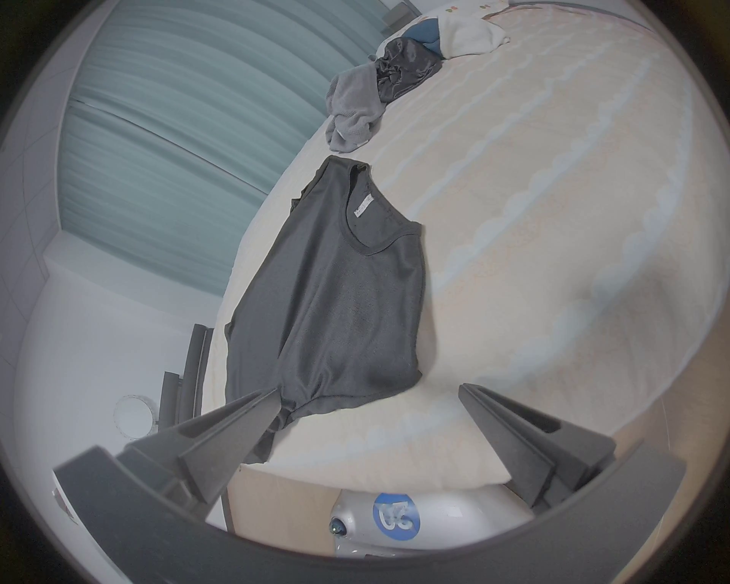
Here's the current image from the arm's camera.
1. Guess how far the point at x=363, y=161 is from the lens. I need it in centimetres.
29.2
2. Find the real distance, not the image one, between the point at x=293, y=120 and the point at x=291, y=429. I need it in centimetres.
166.9
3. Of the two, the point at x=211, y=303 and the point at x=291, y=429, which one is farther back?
point at x=211, y=303
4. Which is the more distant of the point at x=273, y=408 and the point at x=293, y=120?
point at x=293, y=120
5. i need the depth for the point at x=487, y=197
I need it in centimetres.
12.5
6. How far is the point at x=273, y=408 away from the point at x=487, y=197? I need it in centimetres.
19.4
